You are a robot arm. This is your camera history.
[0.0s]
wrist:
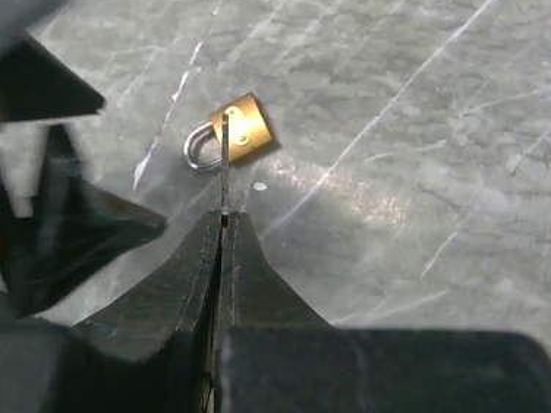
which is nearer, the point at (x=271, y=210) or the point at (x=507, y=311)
That's the point at (x=507, y=311).
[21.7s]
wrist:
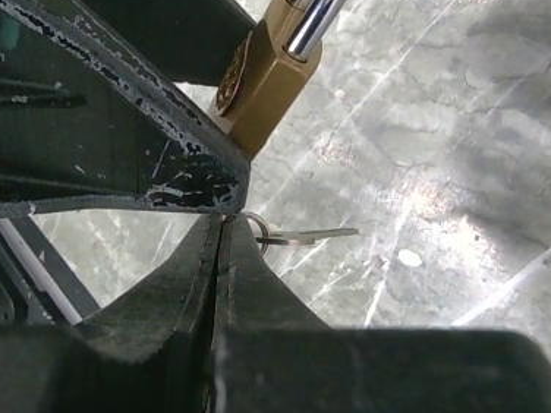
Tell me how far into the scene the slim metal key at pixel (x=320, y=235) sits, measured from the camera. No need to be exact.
It's about 22cm away.
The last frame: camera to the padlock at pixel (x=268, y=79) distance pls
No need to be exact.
The camera is 10cm from the padlock at pixel (x=268, y=79).
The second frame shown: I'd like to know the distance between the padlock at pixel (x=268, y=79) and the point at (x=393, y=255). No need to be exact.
Looks like 12cm.
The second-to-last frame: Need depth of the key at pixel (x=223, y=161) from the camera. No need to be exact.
36cm from the camera.
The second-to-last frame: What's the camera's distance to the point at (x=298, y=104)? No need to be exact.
Looks like 35cm.
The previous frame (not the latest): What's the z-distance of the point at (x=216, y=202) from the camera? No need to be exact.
Roughly 36cm.
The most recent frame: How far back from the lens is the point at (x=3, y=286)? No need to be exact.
Around 41cm.
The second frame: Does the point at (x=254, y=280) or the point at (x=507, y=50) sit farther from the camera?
The point at (x=507, y=50) is the farther one.
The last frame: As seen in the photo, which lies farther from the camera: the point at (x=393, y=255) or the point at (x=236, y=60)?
The point at (x=393, y=255) is the more distant one.
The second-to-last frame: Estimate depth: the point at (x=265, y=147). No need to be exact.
Roughly 35cm.
